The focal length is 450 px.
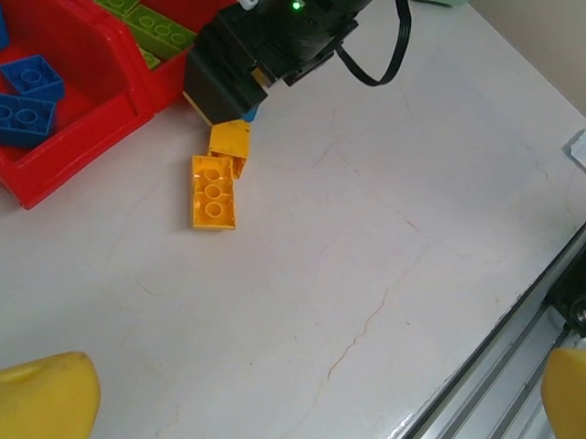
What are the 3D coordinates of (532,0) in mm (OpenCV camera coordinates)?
(388, -356, 693)

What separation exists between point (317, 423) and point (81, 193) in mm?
234

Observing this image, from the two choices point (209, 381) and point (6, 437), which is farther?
point (209, 381)

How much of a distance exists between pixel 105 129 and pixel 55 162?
0.04m

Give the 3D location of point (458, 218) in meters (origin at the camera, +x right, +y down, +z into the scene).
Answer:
(0.169, -0.001, 0.449)

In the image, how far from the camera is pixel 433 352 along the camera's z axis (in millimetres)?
363

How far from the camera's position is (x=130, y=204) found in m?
0.34

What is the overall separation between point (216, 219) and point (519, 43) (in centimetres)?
66.8

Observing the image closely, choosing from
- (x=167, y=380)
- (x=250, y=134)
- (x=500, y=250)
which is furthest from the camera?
(x=500, y=250)

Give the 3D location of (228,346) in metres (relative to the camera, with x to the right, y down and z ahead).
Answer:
(-0.044, 0.087, 0.312)

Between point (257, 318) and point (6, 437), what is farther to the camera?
point (257, 318)

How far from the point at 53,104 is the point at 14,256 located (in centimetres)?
11.2

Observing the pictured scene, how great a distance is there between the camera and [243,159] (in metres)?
0.36

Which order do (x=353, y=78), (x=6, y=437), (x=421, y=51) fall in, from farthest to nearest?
(x=421, y=51) > (x=353, y=78) > (x=6, y=437)

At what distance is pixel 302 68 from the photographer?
0.33m

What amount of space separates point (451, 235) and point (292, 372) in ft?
0.71

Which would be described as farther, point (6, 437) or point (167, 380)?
point (167, 380)

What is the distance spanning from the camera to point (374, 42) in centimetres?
55.3

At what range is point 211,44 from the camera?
30.9 centimetres

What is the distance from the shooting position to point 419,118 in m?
0.51

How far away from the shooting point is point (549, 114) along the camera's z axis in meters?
0.62

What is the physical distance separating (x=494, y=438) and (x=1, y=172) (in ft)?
1.29

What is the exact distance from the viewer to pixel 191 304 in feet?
1.04
